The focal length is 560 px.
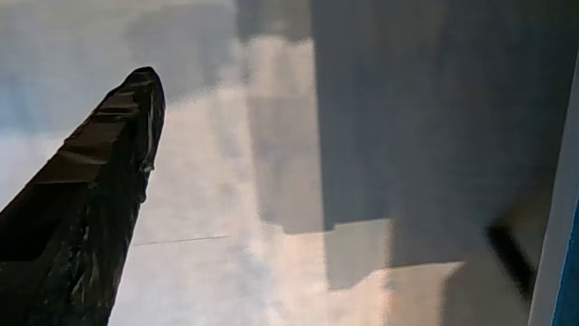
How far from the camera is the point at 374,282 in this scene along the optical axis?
0.51 metres

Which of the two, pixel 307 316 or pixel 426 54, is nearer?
pixel 426 54

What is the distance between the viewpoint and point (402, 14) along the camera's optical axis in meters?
0.38

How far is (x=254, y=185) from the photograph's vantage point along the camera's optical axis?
446 millimetres

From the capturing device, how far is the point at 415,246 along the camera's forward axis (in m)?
0.49

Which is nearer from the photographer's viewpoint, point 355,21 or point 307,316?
point 355,21

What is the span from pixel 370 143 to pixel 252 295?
18.0cm

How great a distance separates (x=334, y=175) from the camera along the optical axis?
44.6 cm

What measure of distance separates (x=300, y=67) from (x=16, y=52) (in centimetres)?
19.3

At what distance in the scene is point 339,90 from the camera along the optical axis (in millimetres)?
407

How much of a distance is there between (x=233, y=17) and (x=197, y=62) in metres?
0.04

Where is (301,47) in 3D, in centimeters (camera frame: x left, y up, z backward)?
(-0.9, 8.2, -38.9)

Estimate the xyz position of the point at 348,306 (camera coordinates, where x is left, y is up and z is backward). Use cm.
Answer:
(-5.6, -13.3, -52.0)

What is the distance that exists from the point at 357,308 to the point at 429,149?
0.17 metres

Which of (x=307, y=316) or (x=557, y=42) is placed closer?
(x=557, y=42)

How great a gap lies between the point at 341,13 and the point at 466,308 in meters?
0.32

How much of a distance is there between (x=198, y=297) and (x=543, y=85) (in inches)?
13.42

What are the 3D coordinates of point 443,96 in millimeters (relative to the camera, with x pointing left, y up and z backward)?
(-118, 51, -414)

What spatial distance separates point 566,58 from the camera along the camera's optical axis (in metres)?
0.40

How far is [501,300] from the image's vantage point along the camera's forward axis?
0.53 metres

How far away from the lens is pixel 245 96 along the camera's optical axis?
40.6 centimetres
